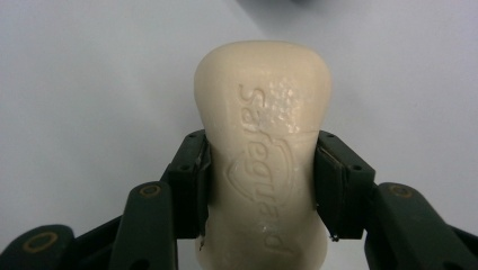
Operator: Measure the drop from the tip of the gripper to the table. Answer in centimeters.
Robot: 5.9
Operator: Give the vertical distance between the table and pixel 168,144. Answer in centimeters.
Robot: 0.0
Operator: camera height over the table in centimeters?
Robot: 17.0
